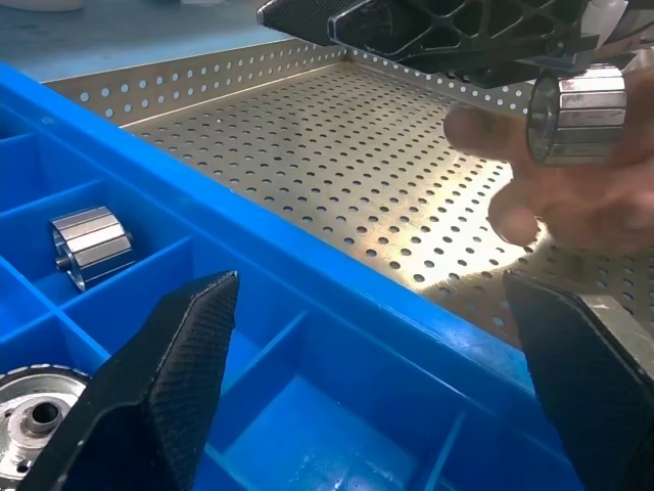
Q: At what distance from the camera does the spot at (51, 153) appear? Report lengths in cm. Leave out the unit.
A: 18.9
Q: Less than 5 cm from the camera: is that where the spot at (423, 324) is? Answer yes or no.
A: no
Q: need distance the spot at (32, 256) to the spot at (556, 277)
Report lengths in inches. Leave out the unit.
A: 10.6
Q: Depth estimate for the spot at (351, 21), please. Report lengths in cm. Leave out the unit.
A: 11.2
